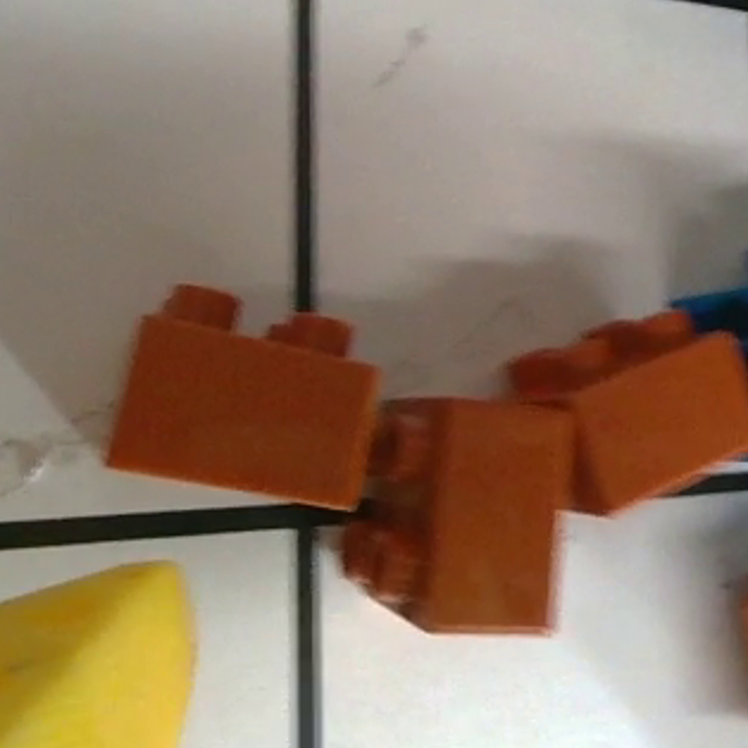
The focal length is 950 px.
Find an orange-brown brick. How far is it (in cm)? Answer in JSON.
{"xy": [451, 541], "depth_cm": 12.7}
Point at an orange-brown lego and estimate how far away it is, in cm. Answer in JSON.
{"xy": [229, 410], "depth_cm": 11.8}
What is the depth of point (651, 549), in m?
0.17
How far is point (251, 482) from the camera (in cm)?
11.8
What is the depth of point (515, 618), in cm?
12.9
